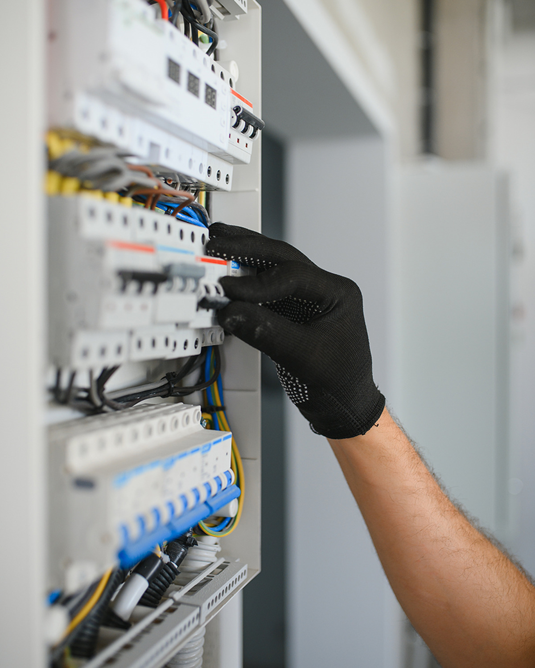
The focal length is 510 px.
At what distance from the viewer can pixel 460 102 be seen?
2.76 metres

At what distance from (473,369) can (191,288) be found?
5.38 feet

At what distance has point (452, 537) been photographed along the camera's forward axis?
2.50ft

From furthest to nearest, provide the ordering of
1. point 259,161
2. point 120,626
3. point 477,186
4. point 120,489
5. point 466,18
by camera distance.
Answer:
point 466,18 → point 477,186 → point 259,161 → point 120,626 → point 120,489

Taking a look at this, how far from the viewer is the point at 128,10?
36cm

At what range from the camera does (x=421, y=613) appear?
765 millimetres

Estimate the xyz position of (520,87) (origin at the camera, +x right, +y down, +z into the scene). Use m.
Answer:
(1.53, -1.49, 3.10)

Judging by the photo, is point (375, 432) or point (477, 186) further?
point (477, 186)

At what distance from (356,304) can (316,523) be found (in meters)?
1.43

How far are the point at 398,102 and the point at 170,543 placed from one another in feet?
7.38

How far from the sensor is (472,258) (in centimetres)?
184

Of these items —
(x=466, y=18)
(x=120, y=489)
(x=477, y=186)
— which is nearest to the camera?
(x=120, y=489)

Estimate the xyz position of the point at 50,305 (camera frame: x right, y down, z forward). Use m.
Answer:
(-0.16, -0.02, 0.38)

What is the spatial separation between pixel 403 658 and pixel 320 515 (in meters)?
0.76

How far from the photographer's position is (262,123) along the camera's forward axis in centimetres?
60

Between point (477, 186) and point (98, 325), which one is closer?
point (98, 325)

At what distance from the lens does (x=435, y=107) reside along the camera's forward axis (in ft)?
9.16

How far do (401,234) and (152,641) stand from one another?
1.76m

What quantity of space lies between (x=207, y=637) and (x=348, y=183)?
1.55m

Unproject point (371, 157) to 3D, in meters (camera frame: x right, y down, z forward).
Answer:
(0.36, -0.62, 1.78)

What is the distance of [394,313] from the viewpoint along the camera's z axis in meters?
1.88

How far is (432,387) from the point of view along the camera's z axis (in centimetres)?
193
